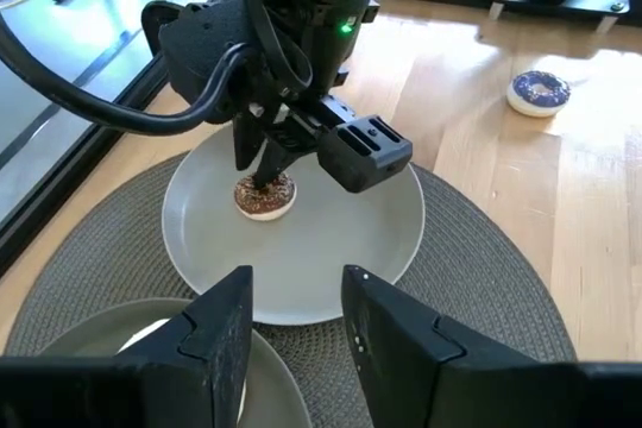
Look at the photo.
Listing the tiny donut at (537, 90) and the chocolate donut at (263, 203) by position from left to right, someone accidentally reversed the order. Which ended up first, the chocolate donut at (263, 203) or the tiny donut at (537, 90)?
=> the tiny donut
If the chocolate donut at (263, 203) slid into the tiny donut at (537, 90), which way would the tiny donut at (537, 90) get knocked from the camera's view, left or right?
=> right
